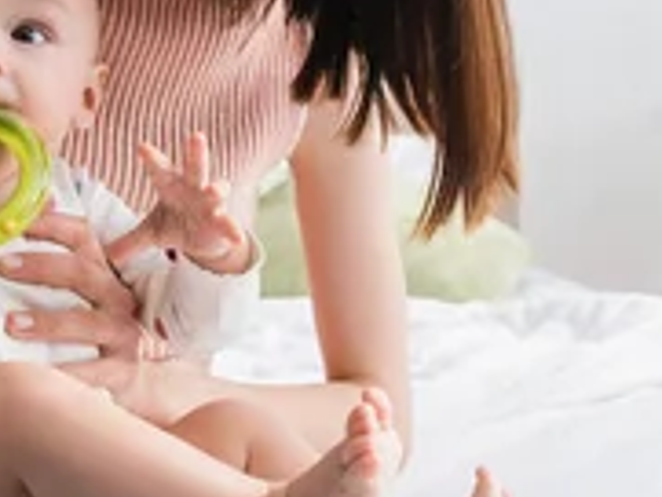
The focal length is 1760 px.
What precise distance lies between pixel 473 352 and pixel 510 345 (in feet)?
0.19

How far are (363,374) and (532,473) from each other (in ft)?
0.86

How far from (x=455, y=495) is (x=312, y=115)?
13.4 inches

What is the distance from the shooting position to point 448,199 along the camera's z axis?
1.05m

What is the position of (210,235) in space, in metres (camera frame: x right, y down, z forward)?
(-0.06, -0.01, 0.87)

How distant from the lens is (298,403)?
1067 mm

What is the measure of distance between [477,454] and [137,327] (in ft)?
1.80

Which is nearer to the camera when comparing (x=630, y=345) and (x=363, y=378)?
(x=363, y=378)

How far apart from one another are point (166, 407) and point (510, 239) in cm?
168

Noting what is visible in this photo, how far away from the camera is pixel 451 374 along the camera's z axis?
1799 mm

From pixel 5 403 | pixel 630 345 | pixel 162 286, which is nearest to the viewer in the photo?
pixel 5 403

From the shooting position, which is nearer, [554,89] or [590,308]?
[590,308]

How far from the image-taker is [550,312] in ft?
7.22

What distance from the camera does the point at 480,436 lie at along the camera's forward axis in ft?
4.85

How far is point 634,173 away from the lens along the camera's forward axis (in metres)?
3.22

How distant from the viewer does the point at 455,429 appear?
154cm

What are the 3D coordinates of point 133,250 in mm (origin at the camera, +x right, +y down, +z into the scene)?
(-103, 1, 921)

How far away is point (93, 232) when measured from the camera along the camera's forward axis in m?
0.95

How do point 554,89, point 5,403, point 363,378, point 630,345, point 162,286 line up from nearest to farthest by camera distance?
point 5,403 < point 162,286 < point 363,378 < point 630,345 < point 554,89

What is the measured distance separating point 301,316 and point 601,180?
1179mm

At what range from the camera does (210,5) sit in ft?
3.36

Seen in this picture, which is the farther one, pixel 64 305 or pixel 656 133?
pixel 656 133

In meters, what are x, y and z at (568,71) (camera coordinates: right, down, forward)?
(0.43, -0.32, 3.19)
